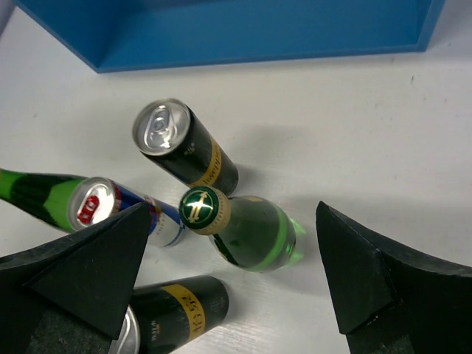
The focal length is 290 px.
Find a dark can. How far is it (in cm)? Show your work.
Pixel: (193, 158)
Endpoints: (166, 171), (207, 130)
Apparent size = sqrt((207 - 166)**2 + (171 - 130)**2) = 58 px
True size ~ 5.2 cm
Depth = focal length * true size / apparent size = 290 * 5.2 / 58 = 26.0 cm
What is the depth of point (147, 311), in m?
0.204
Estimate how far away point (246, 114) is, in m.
0.389
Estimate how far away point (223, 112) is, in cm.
40.1
